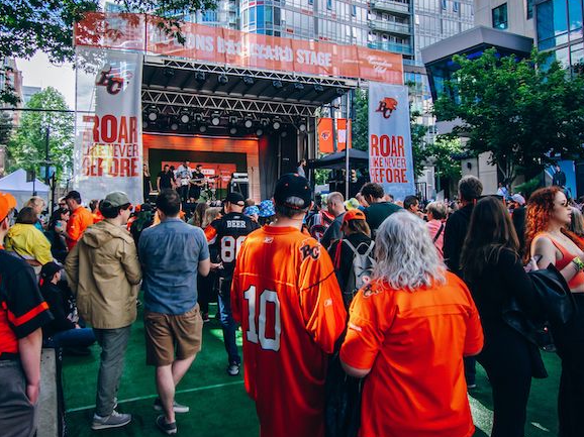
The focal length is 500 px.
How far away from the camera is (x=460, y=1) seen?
65.9 meters

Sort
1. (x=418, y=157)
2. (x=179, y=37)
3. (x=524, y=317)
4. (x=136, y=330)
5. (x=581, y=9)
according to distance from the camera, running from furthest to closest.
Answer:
(x=418, y=157) → (x=581, y=9) → (x=179, y=37) → (x=136, y=330) → (x=524, y=317)

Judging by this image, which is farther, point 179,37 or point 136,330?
point 179,37

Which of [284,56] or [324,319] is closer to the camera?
[324,319]

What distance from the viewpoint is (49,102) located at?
47.6 metres

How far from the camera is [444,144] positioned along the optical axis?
100 ft

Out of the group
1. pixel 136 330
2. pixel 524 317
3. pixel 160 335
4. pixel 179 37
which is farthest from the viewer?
pixel 179 37

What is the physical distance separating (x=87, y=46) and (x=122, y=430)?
7506 millimetres

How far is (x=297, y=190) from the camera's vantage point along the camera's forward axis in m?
2.81

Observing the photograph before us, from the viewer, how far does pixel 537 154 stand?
749 inches

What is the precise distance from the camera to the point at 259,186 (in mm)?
22778

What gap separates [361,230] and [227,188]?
58.0ft

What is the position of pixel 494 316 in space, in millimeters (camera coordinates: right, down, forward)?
(1289, 614, 3360)

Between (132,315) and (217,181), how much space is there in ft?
60.0

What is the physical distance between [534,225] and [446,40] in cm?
2966

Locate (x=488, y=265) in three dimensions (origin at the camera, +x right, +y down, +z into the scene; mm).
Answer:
(1251, 291, 3328)

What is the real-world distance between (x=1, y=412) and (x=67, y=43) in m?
8.64

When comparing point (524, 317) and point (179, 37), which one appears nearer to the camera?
point (524, 317)

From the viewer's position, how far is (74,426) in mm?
4685

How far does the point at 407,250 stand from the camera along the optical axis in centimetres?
238

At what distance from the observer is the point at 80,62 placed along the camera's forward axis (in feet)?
30.6

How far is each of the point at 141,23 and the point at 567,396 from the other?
9.52 meters

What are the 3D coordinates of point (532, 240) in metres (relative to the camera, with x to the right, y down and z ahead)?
(1.88, 0.16, 4.07)
